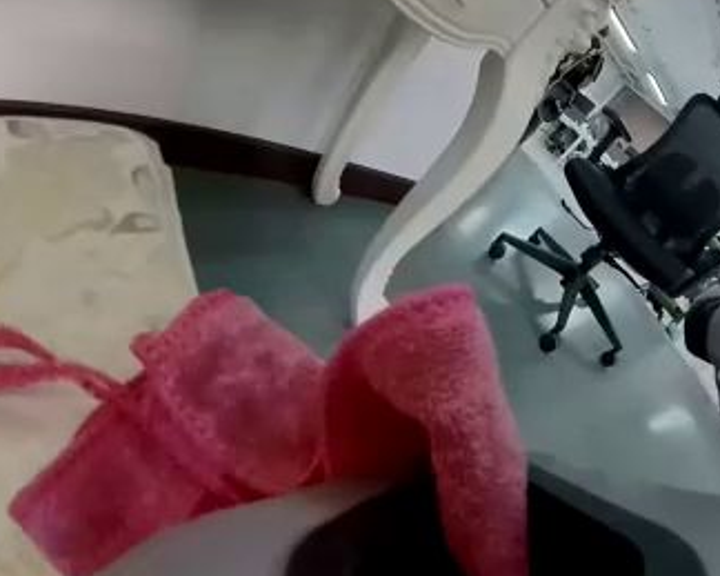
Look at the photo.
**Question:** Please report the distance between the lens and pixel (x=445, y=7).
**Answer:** 238 mm.

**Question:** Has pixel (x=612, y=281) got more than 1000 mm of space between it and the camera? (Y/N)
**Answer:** Y.

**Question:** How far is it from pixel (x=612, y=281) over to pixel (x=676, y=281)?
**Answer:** 1168 mm.

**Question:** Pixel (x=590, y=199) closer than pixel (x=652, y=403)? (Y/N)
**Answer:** Y.

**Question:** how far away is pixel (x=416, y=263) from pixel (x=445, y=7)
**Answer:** 739 mm.

